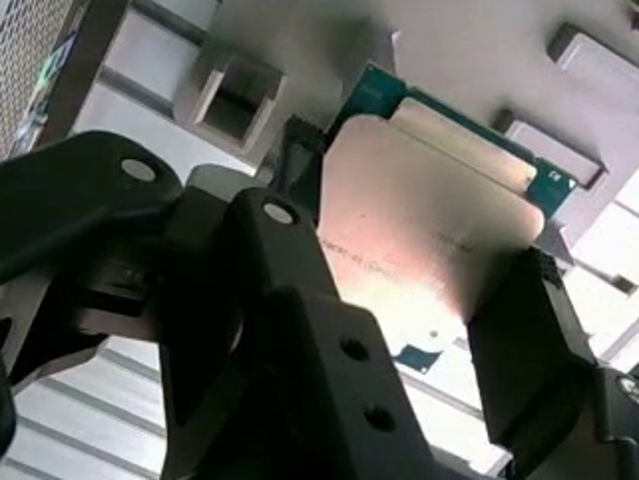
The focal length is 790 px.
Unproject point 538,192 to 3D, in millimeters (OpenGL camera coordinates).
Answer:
(44, 9, -157)

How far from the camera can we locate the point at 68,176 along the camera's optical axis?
0.103 metres

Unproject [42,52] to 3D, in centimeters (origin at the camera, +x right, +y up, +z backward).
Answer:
(-10.8, 7.3, -31.2)

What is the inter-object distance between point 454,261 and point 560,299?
0.022 metres

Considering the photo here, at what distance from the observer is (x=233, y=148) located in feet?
1.192

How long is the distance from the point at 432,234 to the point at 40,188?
0.251 ft

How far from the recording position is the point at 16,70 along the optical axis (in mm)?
285

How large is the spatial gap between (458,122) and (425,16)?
226mm

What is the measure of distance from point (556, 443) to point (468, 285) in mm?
43

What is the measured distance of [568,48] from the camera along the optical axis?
1.172 ft

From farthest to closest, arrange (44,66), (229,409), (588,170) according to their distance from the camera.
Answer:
(588,170) > (44,66) > (229,409)

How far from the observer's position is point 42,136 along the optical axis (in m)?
0.387

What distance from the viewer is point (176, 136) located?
1.323ft

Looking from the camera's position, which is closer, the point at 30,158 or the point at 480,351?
the point at 30,158

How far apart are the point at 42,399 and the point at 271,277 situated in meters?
0.436

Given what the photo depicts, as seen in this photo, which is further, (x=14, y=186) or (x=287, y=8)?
(x=287, y=8)

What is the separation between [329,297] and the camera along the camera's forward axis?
0.095m

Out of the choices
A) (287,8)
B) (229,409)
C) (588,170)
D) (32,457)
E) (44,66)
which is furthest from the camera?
(32,457)

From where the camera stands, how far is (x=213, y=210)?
11.8cm

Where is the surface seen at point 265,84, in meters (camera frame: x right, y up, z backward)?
(-0.025, 0.071, -0.367)

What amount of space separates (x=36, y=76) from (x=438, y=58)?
17.9cm

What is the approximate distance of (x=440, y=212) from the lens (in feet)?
0.486

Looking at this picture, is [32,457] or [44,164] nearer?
[44,164]
